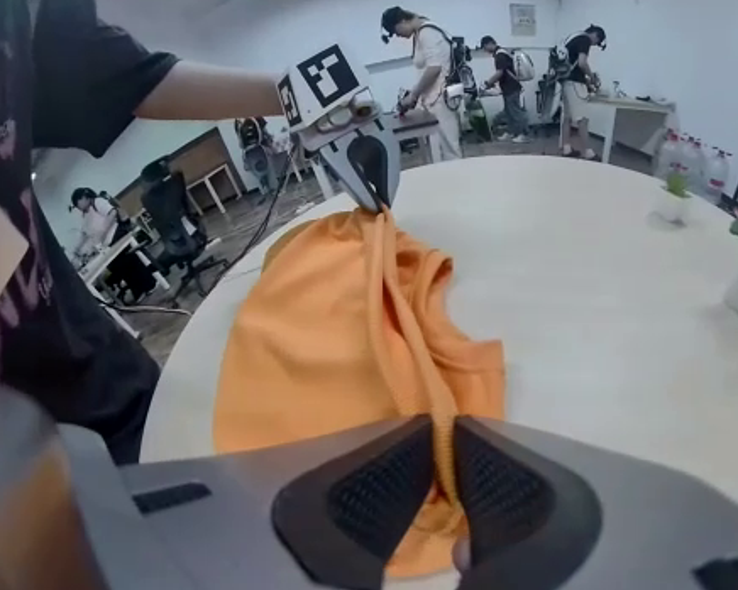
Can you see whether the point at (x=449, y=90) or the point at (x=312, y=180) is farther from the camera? the point at (x=312, y=180)
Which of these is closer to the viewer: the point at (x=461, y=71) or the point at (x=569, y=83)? The point at (x=461, y=71).
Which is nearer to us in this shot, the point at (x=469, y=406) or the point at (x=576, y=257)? The point at (x=469, y=406) is closer to the camera.
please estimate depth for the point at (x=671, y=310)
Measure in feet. Approximately 0.5 ft.
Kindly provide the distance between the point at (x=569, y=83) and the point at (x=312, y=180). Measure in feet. ~11.9 ft
